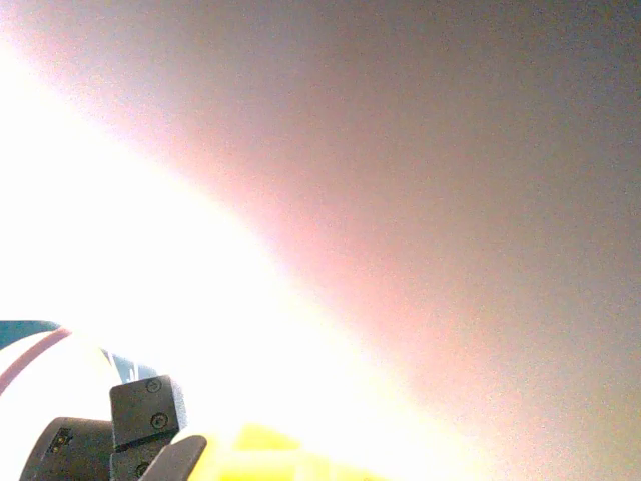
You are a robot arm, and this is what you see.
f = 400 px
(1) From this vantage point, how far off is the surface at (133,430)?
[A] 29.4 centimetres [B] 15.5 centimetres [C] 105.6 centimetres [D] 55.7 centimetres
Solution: [B] 15.5 centimetres
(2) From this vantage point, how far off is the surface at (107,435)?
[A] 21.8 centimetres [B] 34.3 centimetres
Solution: [A] 21.8 centimetres
